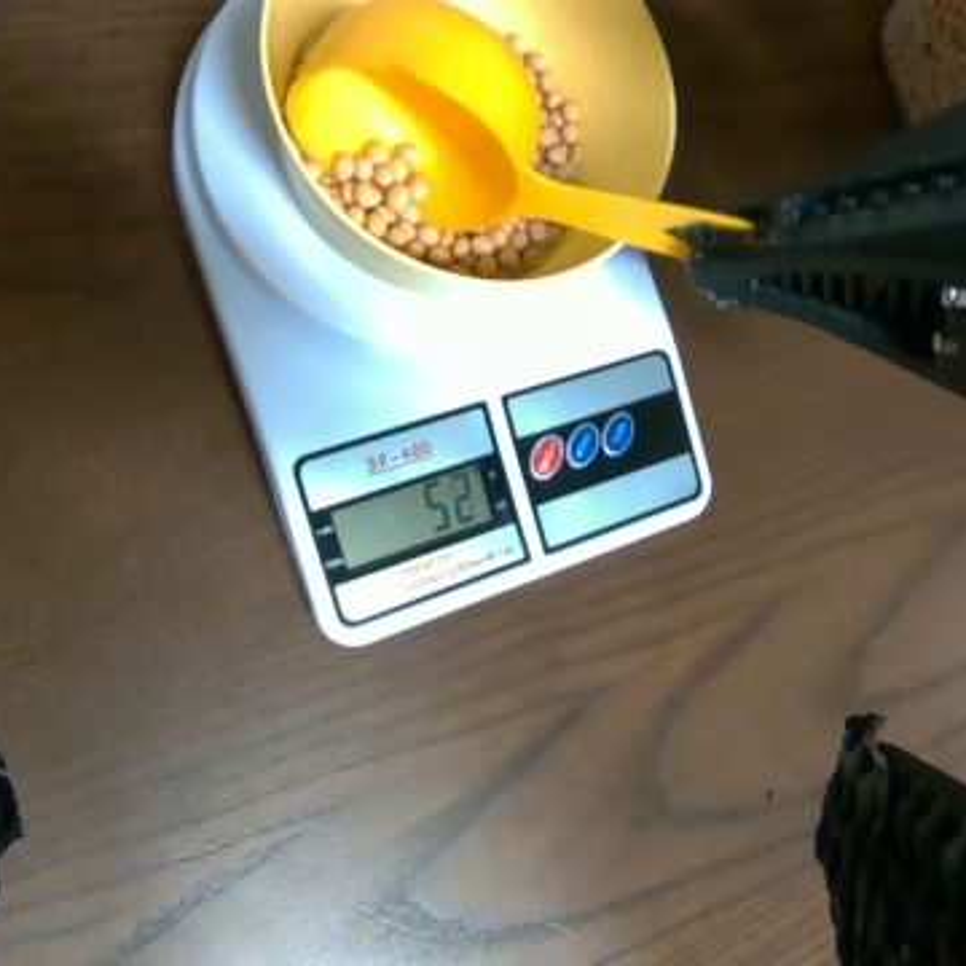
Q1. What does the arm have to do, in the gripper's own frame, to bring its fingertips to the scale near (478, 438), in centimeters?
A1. 1.8 centimeters right, 4.0 centimeters down, 19.2 centimeters forward

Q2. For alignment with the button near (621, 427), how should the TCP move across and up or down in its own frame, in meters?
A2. 0.069 meters right, 0.044 meters down

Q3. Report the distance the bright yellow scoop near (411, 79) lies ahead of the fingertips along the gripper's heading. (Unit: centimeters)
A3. 16.3 centimeters

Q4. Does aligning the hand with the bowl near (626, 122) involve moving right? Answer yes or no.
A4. yes

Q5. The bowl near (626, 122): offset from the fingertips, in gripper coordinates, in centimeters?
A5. 6.2 centimeters right, 5.5 centimeters up, 21.6 centimeters forward

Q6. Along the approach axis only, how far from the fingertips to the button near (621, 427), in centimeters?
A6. 21.1 centimeters

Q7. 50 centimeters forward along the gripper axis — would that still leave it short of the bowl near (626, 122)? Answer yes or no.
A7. no

